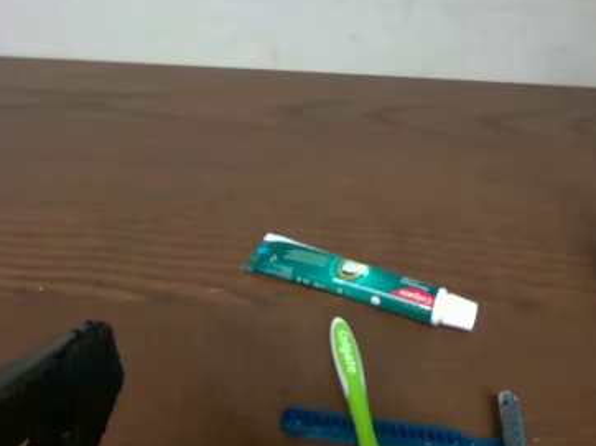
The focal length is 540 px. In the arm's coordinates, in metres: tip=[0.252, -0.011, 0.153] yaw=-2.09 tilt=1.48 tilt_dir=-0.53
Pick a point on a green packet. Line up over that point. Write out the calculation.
Green packet: at (287, 260)
Where the gripper would land: below the picture
Error right in the picture ≈ -0.030 m
Error up in the picture ≈ 0.188 m
Picture right, in the arm's axes = (cos(yaw), sin(yaw)) = (cos(-2.09), sin(-2.09)) = (-0.496, -0.868)
Picture up, in the arm's axes = (-sin(yaw), cos(yaw)) = (0.868, -0.496)
Move = error right * picture right + error up * picture up = -0.030 * (-0.496, -0.868) + 0.188 * (0.868, -0.496) = (0.178, -0.067) m
Goal = tip + move = (0.252, -0.011) + (0.178, -0.067) = (0.430, -0.078) m
Distance to move = sqrt(0.178^2 + (-0.067)^2) = 0.190 m
Already lined up (within 0.02 m)? 0.190 >= 0.02, so no
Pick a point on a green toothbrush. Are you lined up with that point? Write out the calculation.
Green toothbrush: at (343, 338)
Where the gripper would land: below the picture
Error right in the picture ≈ 0.006 m
Error up in the picture ≈ 0.127 m
Picture right, in the arm's axes = (cos(yaw), sin(yaw)) = (cos(-2.09), sin(-2.09)) = (-0.496, -0.868)
Picture up, in the arm's axes = (-sin(yaw), cos(yaw)) = (0.868, -0.496)
Move = error right * picture right + error up * picture up = 0.006 * (-0.496, -0.868) + 0.127 * (0.868, -0.496) = (0.107, -0.068) m
Goal = tip + move = (0.252, -0.011) + (0.107, -0.068) = (0.359, -0.079) m
Distance to move = sqrt(0.107^2 + (-0.068)^2) = 0.127 m
Lined up (within 0.02 m)? 0.127 >= 0.02, so no
